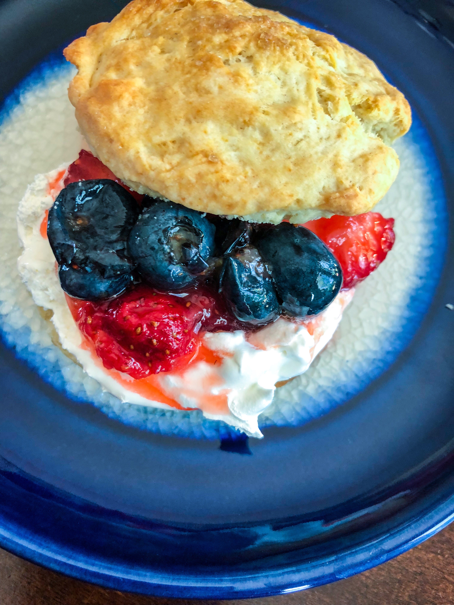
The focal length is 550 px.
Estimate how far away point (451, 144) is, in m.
0.147
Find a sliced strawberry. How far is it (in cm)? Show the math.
Position in the image: (356, 242)
Edges: (303, 225), (387, 252)
Size in the image = sqrt((387 - 303)^2 + (252 - 225)^2) = 88 px
True size ≈ 1.9 cm
Depth = focal length * true size / size in the image = 550 * 1.9 / 88 = 11.9 cm
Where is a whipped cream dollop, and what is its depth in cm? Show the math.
Position in the image: (201, 377)
Edges: (19, 261), (288, 379)
Size in the image = sqrt((288 - 19)^2 + (379 - 261)^2) = 294 px
True size ≈ 6.3 cm
Depth = focal length * true size / size in the image = 550 * 6.3 / 294 = 11.8 cm
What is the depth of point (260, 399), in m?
0.117
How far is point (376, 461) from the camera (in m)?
0.133
